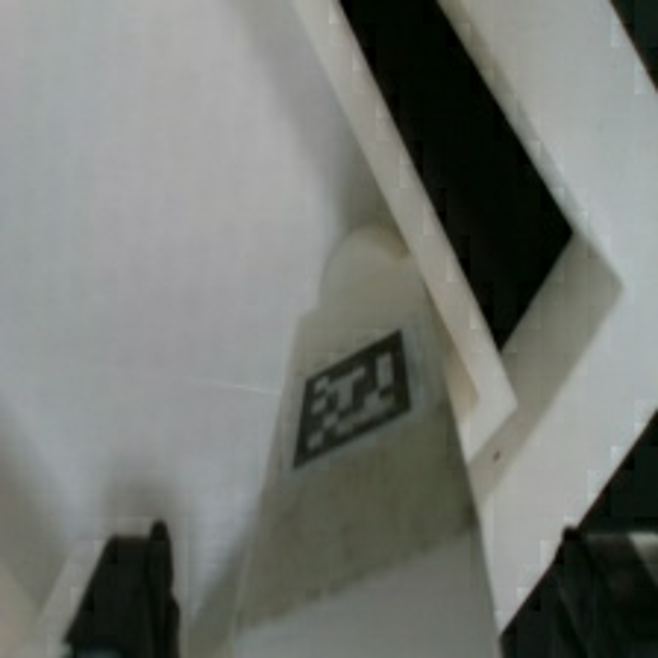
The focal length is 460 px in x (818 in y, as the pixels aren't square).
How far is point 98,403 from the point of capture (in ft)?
0.492

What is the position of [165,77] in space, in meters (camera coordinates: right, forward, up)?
(-0.047, 0.130, 0.039)

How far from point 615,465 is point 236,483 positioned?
0.360 feet

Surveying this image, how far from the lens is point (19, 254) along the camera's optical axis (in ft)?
0.469

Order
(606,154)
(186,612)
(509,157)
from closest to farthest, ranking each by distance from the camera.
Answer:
(606,154)
(509,157)
(186,612)

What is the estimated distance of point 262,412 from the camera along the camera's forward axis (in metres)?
0.147

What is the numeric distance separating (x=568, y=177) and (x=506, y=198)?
23 millimetres

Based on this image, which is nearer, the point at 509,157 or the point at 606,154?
the point at 606,154

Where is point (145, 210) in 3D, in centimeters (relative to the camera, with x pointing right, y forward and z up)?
(-5.6, 13.7, 1.9)

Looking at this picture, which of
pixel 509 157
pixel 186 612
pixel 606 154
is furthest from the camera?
pixel 186 612

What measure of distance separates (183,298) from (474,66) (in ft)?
0.300

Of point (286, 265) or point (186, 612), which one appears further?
point (186, 612)

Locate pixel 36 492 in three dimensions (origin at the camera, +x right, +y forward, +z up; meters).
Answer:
(-0.100, 0.157, -0.032)

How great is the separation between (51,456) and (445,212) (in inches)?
5.29

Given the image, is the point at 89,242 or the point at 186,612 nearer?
the point at 89,242

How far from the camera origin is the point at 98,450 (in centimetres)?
15.3

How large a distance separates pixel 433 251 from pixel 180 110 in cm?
7.4

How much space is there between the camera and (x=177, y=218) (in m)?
0.137

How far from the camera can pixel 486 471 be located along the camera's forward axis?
125mm

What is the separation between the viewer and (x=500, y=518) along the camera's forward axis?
0.410 ft

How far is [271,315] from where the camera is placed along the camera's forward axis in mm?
141

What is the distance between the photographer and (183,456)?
0.497 ft

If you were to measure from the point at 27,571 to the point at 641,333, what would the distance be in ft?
0.629
